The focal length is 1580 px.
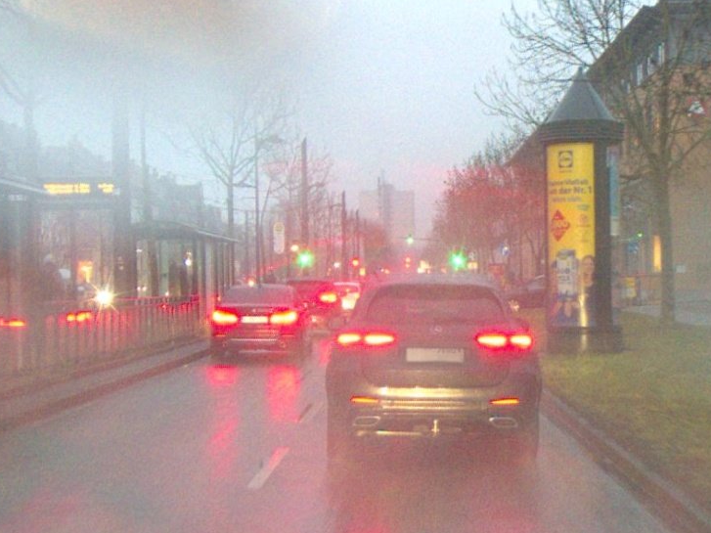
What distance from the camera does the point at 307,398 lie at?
12.8 m

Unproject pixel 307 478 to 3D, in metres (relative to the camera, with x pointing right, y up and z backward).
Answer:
(-0.38, -1.63, -12.80)

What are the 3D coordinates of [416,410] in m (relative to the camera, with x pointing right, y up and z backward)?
(0.50, -1.12, -12.85)

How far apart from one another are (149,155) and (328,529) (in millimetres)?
24026

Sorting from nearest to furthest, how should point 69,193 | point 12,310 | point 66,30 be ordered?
point 12,310 < point 66,30 < point 69,193

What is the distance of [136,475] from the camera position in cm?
1275

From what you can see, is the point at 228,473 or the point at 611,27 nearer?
the point at 228,473

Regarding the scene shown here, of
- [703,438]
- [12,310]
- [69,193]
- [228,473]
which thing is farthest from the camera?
[69,193]

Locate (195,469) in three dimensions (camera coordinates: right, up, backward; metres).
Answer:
(-1.30, -1.58, -13.00)

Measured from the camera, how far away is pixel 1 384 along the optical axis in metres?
19.7

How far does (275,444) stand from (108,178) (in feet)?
62.8

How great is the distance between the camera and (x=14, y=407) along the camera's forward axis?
18281 millimetres

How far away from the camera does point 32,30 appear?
24.3 m

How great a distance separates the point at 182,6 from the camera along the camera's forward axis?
3591cm

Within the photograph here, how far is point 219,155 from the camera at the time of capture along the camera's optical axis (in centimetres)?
5110

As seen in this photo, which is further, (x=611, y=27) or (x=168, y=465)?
(x=611, y=27)

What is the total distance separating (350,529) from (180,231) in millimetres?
26190

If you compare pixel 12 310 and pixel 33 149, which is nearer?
pixel 12 310

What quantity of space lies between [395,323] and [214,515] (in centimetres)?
283

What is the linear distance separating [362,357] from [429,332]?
0.59m

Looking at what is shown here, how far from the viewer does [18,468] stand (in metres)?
13.3

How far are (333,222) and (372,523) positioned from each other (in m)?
2.34

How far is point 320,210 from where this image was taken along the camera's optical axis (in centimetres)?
1277
